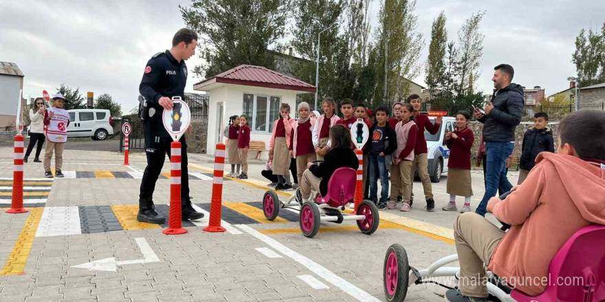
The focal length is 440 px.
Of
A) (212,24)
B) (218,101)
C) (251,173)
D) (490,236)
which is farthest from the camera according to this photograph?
(212,24)

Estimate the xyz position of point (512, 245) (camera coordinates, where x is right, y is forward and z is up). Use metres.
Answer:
(1.08, 2.26, -0.49)

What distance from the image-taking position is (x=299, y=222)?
19.2ft

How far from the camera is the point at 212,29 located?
3491cm

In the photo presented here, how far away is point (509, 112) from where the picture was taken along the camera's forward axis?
6.29m

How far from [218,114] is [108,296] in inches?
733

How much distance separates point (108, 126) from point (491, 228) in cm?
3170

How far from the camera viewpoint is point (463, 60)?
1540 inches

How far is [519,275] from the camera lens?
2150 mm

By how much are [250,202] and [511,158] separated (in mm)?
4524

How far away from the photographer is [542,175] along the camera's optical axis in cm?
209

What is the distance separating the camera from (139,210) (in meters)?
5.72

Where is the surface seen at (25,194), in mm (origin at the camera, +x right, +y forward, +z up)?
(-4838, 7676, -761)

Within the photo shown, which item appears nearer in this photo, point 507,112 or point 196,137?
point 507,112

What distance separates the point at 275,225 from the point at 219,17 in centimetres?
3114

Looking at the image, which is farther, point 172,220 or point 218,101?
point 218,101

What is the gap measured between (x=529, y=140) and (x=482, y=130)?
1.63 m

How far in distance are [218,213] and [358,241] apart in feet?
5.63

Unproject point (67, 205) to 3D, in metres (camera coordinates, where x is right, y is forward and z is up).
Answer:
(-3.63, 6.78, -0.84)

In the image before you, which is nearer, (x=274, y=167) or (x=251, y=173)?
(x=274, y=167)

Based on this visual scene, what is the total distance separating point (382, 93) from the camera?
35.8m

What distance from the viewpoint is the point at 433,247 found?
5.04m

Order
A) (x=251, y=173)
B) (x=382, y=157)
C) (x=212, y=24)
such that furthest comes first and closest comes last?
1. (x=212, y=24)
2. (x=251, y=173)
3. (x=382, y=157)
